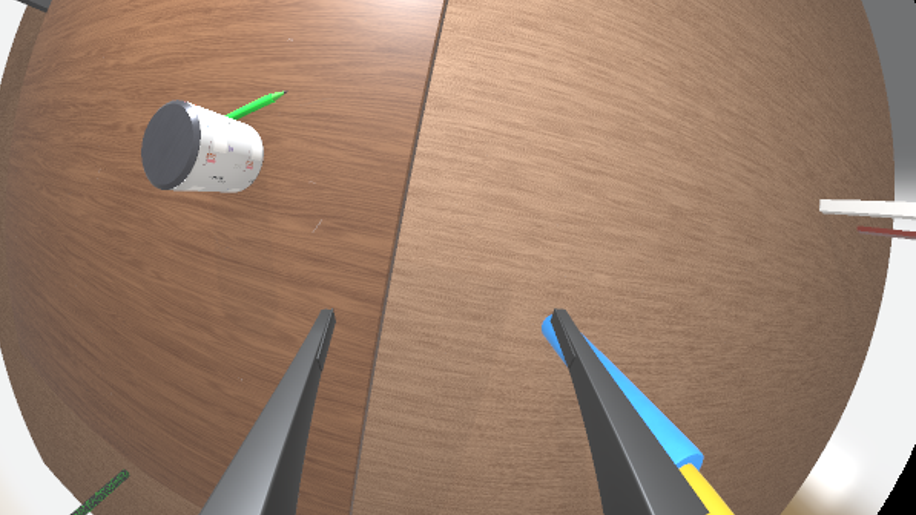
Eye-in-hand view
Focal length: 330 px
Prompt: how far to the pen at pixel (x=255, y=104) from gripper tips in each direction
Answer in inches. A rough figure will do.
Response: To touch the pen at pixel (x=255, y=104), the robot must shift its gripper 7 in left, 3 in up and 9 in forward.

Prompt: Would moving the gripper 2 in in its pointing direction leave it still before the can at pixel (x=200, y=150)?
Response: yes

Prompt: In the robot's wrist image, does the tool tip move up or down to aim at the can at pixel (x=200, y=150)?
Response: Judging by the wrist camera, the tool tip reaches alignment with the can at pixel (x=200, y=150) by moving up.

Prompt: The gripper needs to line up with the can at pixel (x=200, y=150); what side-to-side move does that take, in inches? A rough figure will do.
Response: Lining my fingers up with the can at pixel (x=200, y=150) takes a sideways move of 7 in left.

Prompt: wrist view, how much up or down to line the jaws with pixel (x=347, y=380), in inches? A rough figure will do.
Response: The gripper's vertical error to pixel (x=347, y=380), expressed in its own frame, is 8 in down.

